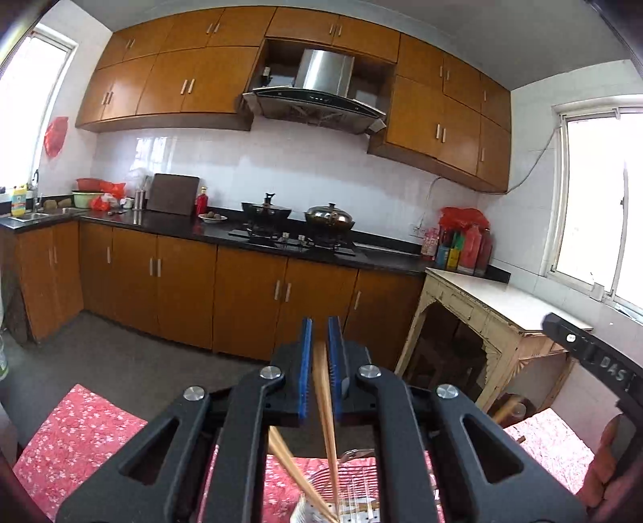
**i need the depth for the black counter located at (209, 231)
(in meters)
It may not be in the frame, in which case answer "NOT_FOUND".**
1.27 m

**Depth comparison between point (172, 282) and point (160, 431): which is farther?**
point (172, 282)

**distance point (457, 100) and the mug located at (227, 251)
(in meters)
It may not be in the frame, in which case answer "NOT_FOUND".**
NOT_FOUND

